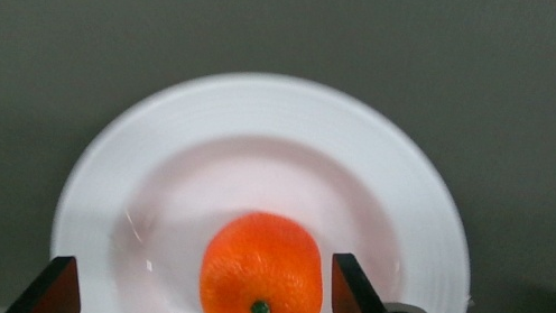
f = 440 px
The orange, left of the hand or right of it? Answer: right
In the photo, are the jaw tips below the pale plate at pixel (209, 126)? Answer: yes
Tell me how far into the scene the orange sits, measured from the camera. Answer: 0.211 meters
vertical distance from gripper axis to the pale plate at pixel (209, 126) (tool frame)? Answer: 0.051 meters up
